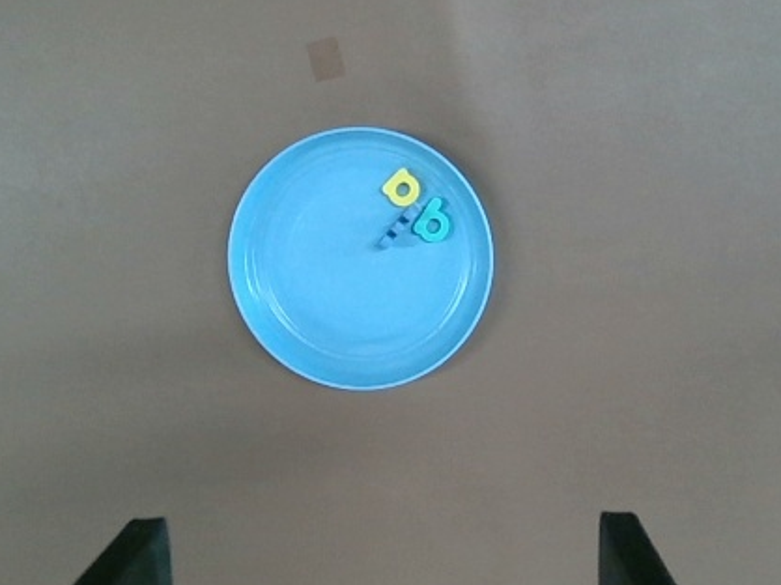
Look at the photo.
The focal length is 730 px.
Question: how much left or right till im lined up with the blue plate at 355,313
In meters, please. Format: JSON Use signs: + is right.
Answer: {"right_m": -0.05}

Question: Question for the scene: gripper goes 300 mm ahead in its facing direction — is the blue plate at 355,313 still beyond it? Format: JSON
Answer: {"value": true}

